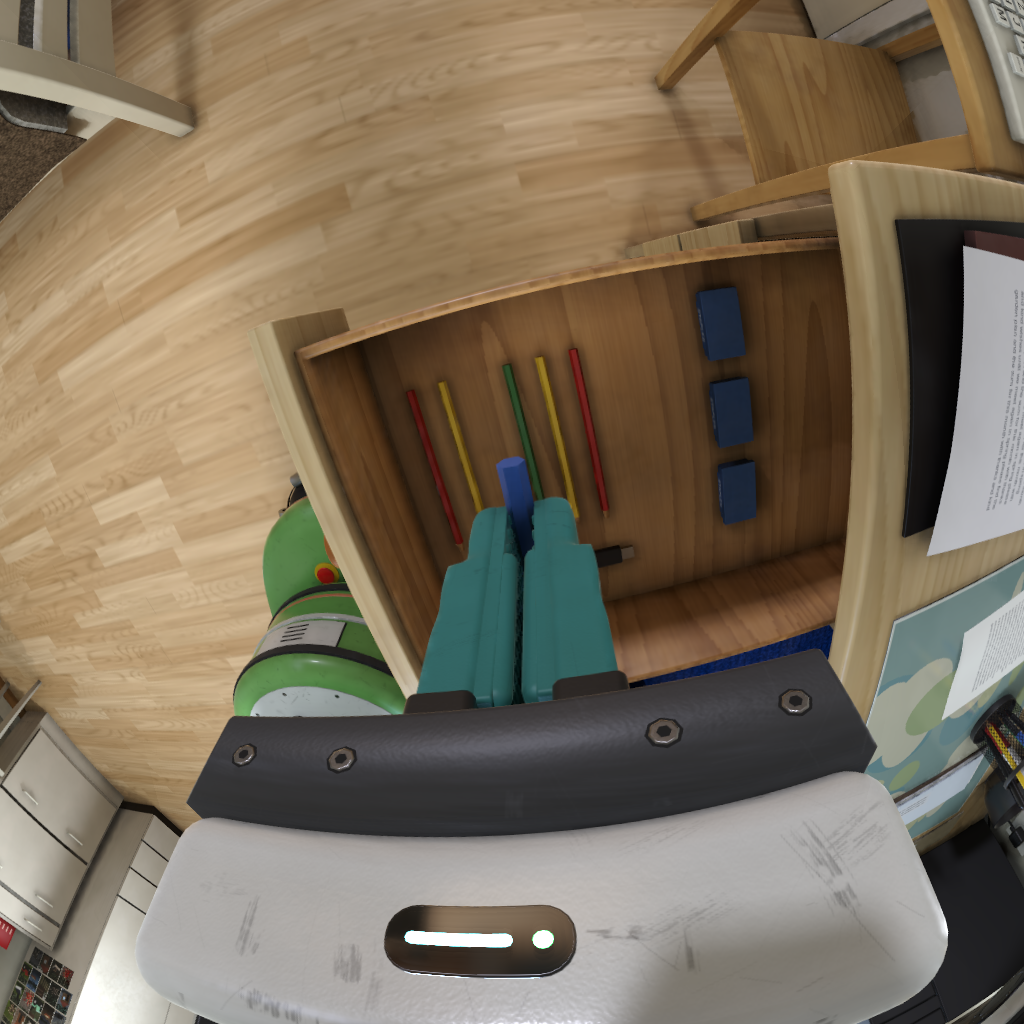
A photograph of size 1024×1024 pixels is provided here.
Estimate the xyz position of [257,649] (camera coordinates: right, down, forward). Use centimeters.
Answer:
(-43.0, 23.2, 75.0)

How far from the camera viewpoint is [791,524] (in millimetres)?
472

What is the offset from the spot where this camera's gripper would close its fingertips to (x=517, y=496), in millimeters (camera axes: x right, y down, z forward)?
(-4, -14, -15)

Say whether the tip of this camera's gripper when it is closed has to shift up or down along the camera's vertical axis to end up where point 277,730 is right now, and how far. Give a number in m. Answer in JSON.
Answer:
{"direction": "down", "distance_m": 0.025}

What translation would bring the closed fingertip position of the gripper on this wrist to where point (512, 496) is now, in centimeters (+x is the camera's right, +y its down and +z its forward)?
(-0.5, -1.4, -1.5)

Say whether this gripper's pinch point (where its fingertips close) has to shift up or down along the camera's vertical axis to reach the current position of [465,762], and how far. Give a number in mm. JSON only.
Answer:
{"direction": "down", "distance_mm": 22}

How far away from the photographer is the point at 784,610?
418 mm

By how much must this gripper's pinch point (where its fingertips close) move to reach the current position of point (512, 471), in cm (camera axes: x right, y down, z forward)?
(-0.5, -2.0, -1.8)

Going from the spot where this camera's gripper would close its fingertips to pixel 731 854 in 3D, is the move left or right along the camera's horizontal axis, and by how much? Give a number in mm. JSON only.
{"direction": "right", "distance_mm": 17}

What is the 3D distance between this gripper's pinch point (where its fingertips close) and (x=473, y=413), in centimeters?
28.6

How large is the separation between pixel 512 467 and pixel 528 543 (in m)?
0.02

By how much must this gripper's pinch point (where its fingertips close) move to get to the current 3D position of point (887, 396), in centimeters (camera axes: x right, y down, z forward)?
(21.9, -7.8, 8.2)

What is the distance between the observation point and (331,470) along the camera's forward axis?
0.32 meters

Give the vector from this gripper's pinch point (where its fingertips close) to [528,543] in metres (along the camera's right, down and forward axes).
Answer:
(-0.001, 0.000, -0.008)

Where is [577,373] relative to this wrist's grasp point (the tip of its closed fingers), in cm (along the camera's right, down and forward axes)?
(4.9, -12.4, 24.7)

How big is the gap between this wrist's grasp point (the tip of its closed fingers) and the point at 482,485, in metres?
0.30

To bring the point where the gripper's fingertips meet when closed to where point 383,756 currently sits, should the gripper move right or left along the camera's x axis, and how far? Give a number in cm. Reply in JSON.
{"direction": "left", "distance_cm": 2.3}

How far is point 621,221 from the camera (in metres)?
0.83
